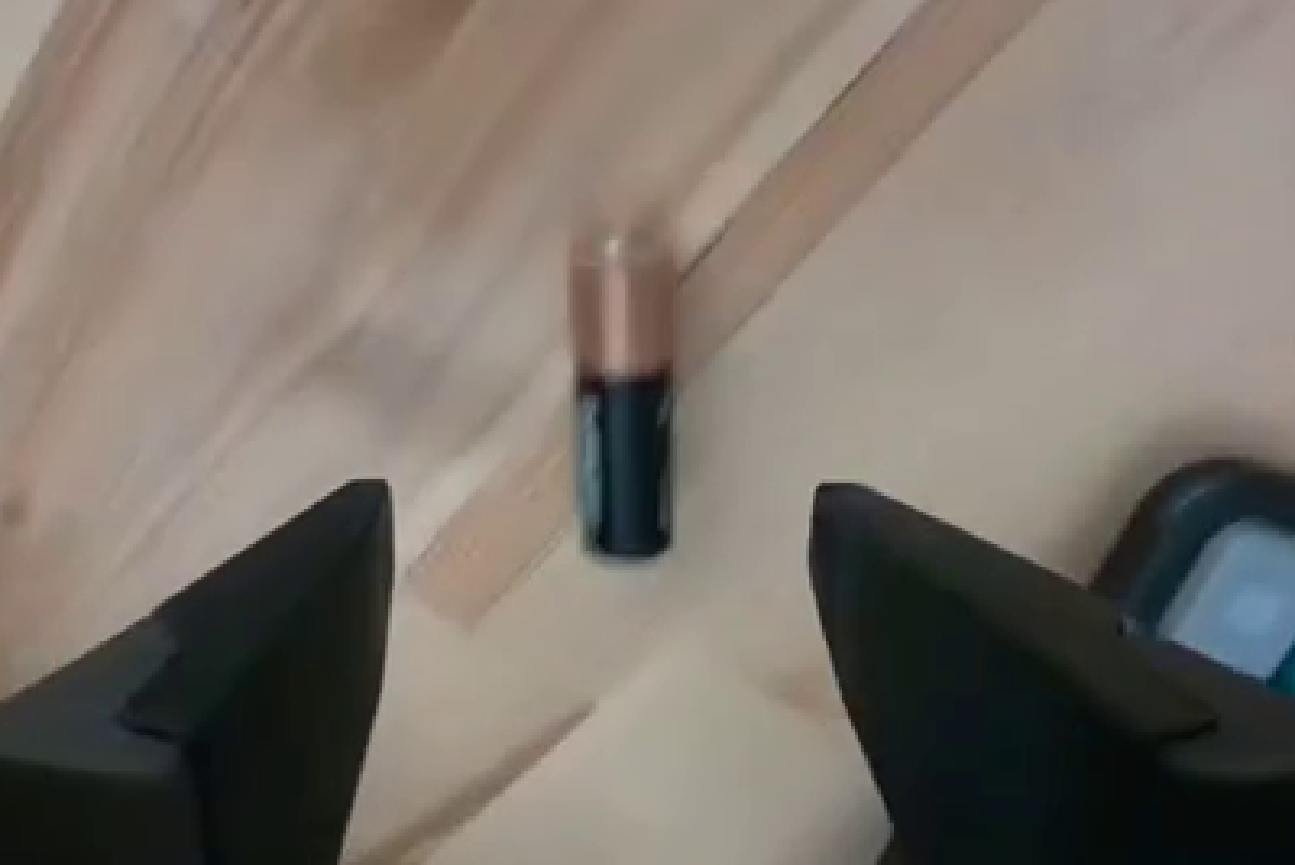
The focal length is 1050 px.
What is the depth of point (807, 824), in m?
0.201
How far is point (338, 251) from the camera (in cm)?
15.1
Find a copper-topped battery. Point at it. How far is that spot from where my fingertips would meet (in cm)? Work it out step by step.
Where the fingertips would meet: pixel (619, 535), depth: about 11.0 cm
Copper-topped battery: pixel (626, 280), depth: about 15.0 cm
Forward = object depth - fingertip depth = 15.0 - 11.0 = 4.0 cm
Right of the fingertips: about 0.5 cm
Down from the fingertips: about -2.9 cm
Total distance = sqrt(forward^2 + right^2 + down^2) = sqrt(4.0^2 + 0.5^2 + (-2.9)^2) = 5.0 cm
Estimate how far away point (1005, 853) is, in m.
0.073
